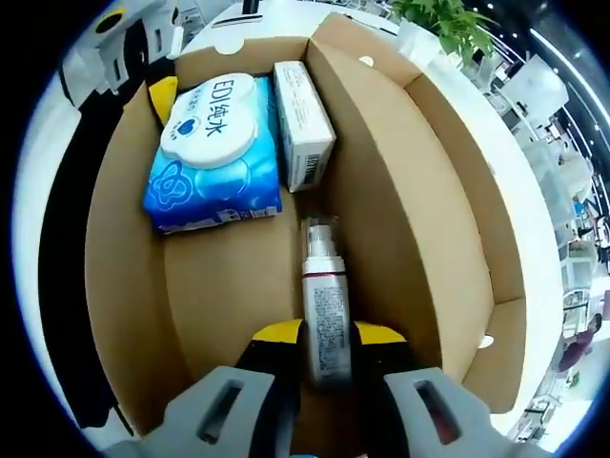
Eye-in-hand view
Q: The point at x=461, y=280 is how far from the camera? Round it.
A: From the lens, the point at x=461, y=280 is about 4 inches away.
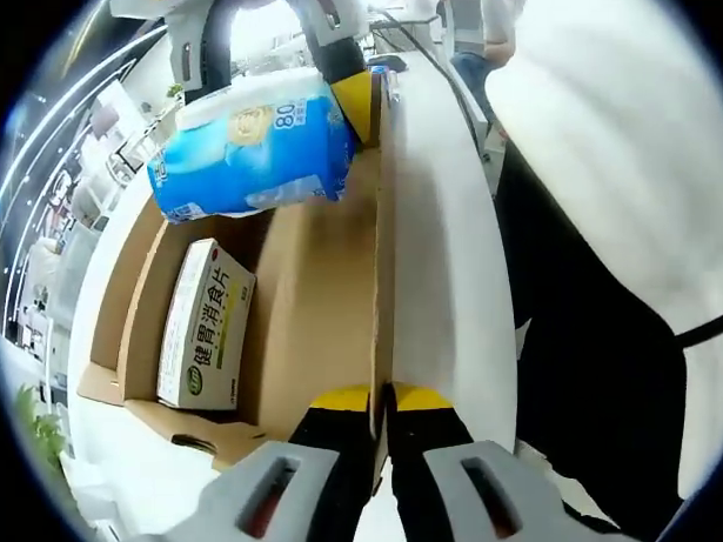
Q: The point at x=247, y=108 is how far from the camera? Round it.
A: From the lens, the point at x=247, y=108 is about 3 inches away.
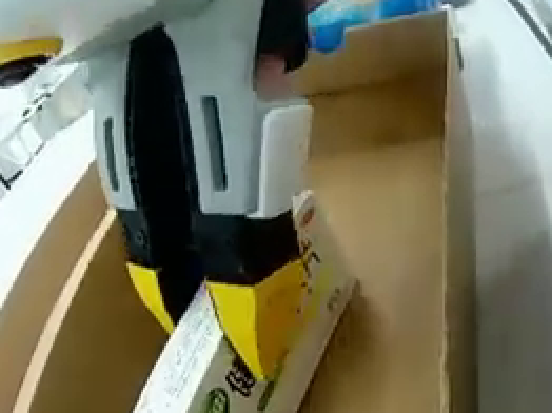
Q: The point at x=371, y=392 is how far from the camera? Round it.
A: From the lens, the point at x=371, y=392 is about 7 inches away.
